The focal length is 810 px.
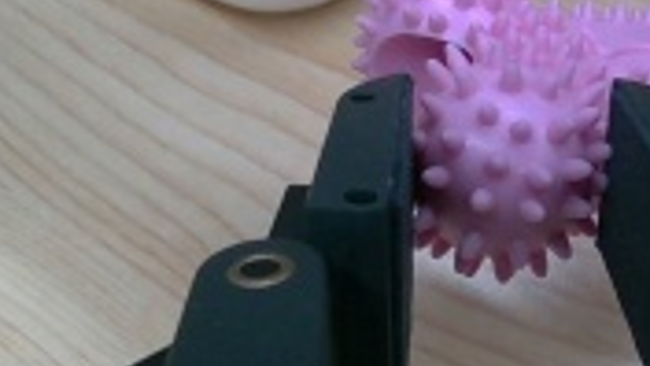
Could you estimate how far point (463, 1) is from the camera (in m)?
0.15

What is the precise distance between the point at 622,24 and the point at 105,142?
0.410ft

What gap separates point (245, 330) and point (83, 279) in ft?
0.42

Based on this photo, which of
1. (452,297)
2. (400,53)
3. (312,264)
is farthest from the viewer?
(452,297)

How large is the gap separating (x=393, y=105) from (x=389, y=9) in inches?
2.43

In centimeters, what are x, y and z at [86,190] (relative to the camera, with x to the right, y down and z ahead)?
(-5.4, 0.1, 19.7)

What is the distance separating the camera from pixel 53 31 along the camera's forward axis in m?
0.22

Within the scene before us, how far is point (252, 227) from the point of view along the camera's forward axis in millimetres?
187

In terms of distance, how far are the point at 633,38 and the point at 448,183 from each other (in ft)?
0.19

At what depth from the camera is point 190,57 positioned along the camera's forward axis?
215 mm

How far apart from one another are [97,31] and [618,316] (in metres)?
0.15

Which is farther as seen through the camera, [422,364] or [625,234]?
[422,364]

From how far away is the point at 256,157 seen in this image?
19.7 cm

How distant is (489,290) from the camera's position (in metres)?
0.17

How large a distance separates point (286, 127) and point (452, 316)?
0.06 m

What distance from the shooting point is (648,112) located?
0.292 ft

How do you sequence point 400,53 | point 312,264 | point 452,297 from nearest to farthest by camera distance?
point 312,264 < point 400,53 < point 452,297

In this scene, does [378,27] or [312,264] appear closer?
[312,264]

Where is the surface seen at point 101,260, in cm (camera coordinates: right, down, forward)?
(-4.8, 1.7, 18.7)

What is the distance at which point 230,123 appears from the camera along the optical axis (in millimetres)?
202

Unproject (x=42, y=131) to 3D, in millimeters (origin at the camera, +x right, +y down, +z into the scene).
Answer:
(-68, -13, 208)

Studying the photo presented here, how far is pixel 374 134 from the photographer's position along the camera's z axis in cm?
8.9

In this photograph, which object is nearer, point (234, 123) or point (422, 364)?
point (422, 364)
